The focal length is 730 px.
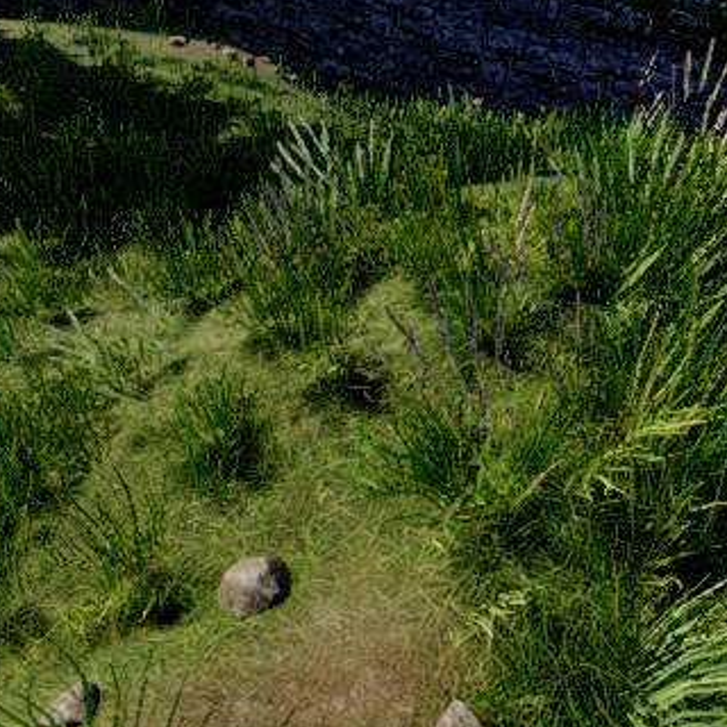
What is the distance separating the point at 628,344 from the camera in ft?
12.8

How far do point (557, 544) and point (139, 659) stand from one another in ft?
6.62

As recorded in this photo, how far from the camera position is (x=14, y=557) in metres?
4.55

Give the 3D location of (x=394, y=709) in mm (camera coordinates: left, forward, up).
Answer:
(-131, 2955, -1354)

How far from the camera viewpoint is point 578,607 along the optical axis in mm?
3393

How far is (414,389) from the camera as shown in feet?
14.2

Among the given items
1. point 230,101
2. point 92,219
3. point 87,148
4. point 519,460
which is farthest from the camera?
point 230,101

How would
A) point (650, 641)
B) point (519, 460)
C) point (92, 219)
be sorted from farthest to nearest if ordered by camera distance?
1. point (92, 219)
2. point (519, 460)
3. point (650, 641)

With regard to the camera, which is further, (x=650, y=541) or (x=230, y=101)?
(x=230, y=101)

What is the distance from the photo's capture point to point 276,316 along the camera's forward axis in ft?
16.9

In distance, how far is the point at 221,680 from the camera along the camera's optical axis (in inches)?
123

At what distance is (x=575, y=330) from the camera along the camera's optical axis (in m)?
4.37

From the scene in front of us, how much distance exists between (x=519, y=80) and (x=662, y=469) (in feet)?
50.1

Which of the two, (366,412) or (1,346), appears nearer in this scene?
(366,412)

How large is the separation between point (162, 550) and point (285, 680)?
1385mm

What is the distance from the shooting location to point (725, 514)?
12.3 feet

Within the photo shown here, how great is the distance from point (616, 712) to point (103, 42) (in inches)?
546

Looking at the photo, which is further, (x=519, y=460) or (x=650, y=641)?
(x=519, y=460)

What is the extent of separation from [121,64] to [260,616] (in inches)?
460

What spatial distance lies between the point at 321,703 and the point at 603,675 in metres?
1.24

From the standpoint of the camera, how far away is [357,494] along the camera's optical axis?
13.2 ft

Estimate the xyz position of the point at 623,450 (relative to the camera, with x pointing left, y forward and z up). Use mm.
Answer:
(-1293, 3558, -424)

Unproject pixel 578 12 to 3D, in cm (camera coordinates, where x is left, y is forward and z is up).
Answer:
(-501, 1612, 817)
